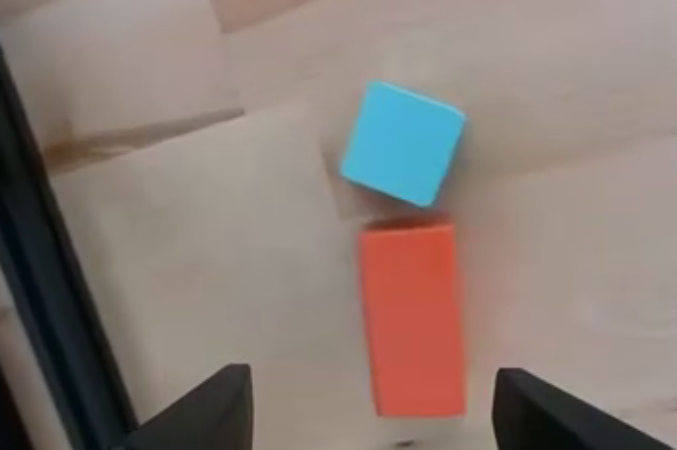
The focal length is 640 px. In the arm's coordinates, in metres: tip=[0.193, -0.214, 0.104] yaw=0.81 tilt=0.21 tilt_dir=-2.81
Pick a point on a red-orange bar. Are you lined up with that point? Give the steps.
Red-orange bar: pixel (413, 317)
Where the gripper would land: (418, 277)
Error right in the image ≈ -0.001 m
Error up in the image ≈ -0.013 m
Image right, in the arm's axes = (cos(yaw), sin(yaw)) = (cos(0.81), sin(0.81)) = (0.689, 0.724)
Image up, in the arm's axes = (-sin(yaw), cos(yaw)) = (-0.724, 0.689)
Move = error right · image right + error up · image up = -0.001 · (0.689, 0.724) + (-0.013) · (-0.724, 0.689) = (0.009, -0.010) m
Goal = tip + move = (0.193, -0.214) + (0.009, -0.010) = (0.202, -0.224) m
Distance to move = √(0.009² + (-0.010)²) = 0.013 m
Lined up (within 0.02 m)? 0.013 < 0.02, so yes
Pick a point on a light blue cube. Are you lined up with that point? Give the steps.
Light blue cube: pixel (400, 145)
Where the gripper would land: (418, 277)
Error right in the image ≈ -0.007 m
Error up in the image ≈ 0.039 m
Image right, in the arm's axes = (cos(yaw), sin(yaw)) = (cos(0.81), sin(0.81)) = (0.689, 0.724)
Image up, in the arm's axes = (-sin(yaw), cos(yaw)) = (-0.724, 0.689)
Move = error right · image right + error up · image up = -0.007 · (0.689, 0.724) + 0.039 · (-0.724, 0.689) = (-0.033, 0.022) m
Goal = tip + move = (0.193, -0.214) + (-0.033, 0.022) = (0.160, -0.192) m
Distance to move = √((-0.033)² + 0.022²) = 0.040 m
Lined up (within 0.02 m)? 0.040 ≥ 0.02, so no
